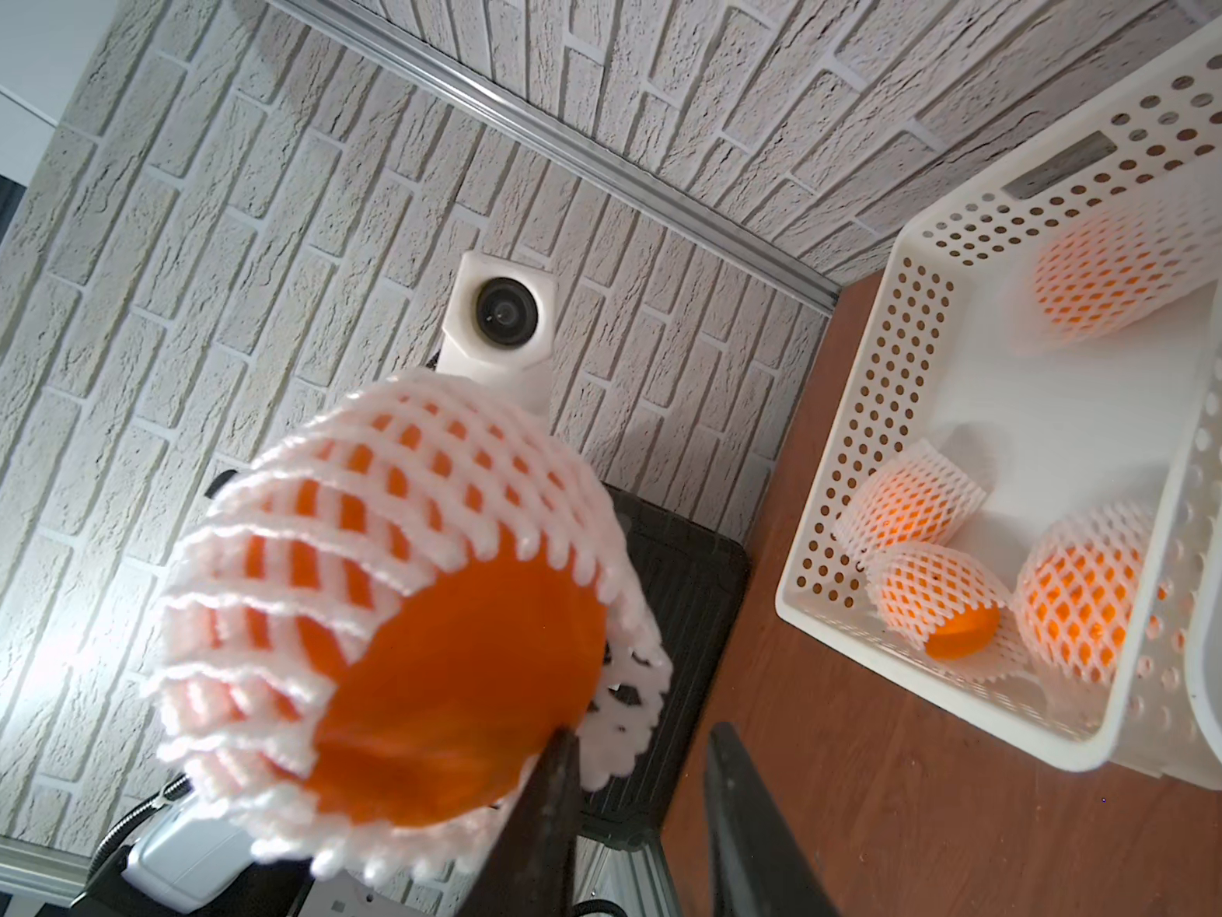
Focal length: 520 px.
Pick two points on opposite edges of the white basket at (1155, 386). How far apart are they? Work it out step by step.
True size ≈ 33.5 cm
Opposite edges: (992, 732), (1147, 65)
Apparent size = √((1147 − 992)² + (732 − 65)²) = 685 px
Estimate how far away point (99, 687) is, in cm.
60.7
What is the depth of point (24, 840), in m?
0.594
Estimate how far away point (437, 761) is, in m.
0.084
